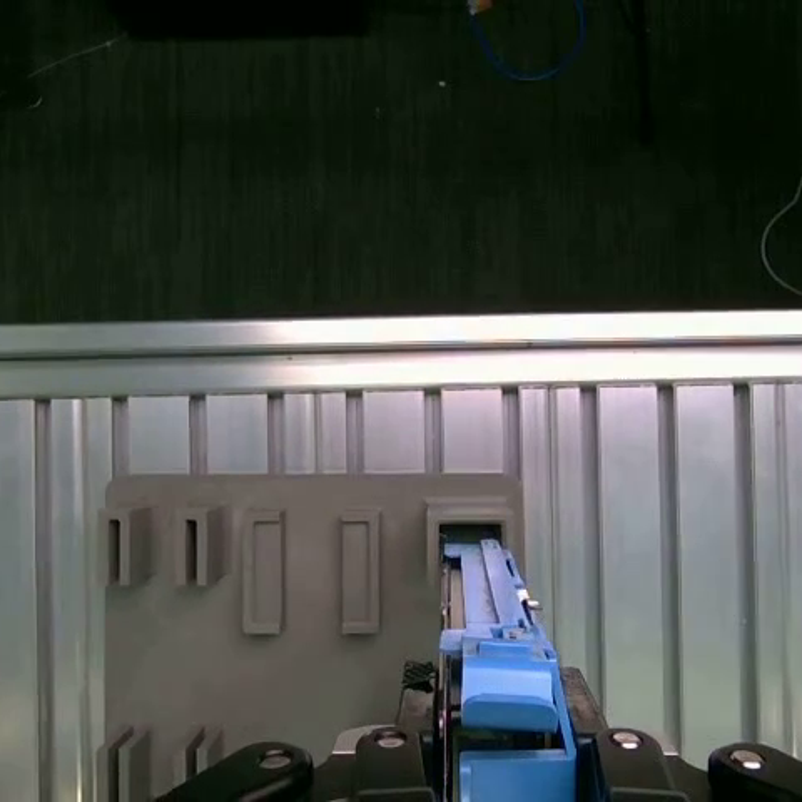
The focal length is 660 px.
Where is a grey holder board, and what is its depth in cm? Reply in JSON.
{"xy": [273, 600], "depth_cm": 31.7}
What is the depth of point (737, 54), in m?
1.20
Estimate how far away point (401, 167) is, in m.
1.17
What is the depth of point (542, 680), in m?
0.12
